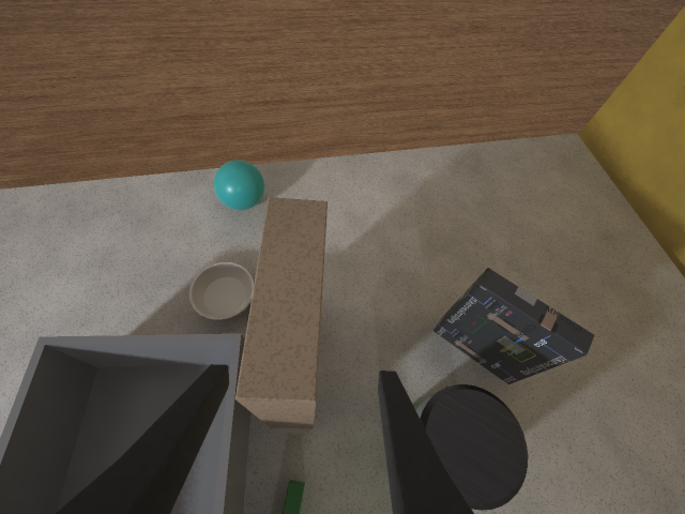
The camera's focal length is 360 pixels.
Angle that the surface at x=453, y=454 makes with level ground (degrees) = 0
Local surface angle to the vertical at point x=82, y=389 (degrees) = 0
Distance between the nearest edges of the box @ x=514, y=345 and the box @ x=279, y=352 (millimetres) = 123
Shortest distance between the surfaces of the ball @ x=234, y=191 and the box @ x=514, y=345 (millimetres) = 248
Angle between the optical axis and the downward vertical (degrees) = 30
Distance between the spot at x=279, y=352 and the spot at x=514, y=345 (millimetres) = 220
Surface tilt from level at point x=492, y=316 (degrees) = 90
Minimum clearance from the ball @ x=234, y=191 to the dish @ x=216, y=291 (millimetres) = 69
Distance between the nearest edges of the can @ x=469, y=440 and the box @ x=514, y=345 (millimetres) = 63
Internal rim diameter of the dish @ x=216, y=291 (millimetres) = 61
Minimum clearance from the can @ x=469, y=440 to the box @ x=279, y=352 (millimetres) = 70
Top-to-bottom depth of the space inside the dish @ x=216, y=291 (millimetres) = 15
